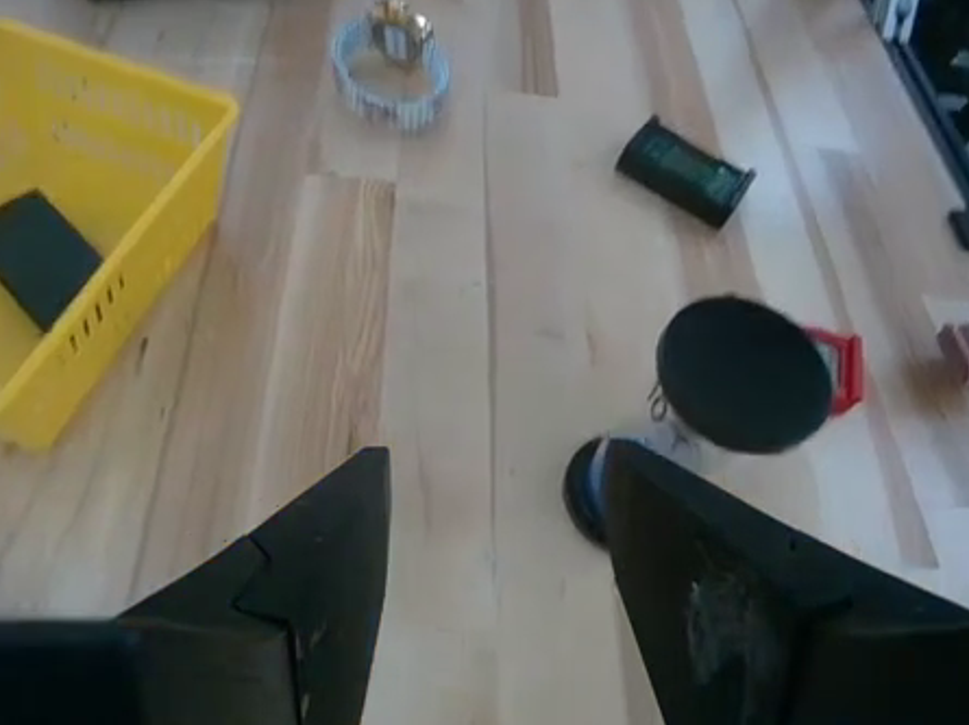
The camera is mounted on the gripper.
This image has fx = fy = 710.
<question>From the camera's angle, does the wristwatch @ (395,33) head right if it's pushed away from the black top cap @ (743,371)?</question>
<answer>no</answer>
<question>Would the wristwatch have a smaller row number than the black top cap @ (743,371) in an image array where row 0 is the top?</question>
<answer>yes</answer>
<question>Which way, right or left in the camera view, would the black top cap @ (743,371) need to slide to close the horizontal gap with the wristwatch?</question>
<answer>left</answer>
<question>At a constant speed, which of the wristwatch or the black top cap @ (743,371) would the camera reach later if heading straight for it?</question>
<answer>the wristwatch</answer>
<question>Which of the wristwatch or the black top cap @ (743,371) could the wrist camera touch with a shorter straight move?</question>
<answer>the black top cap</answer>
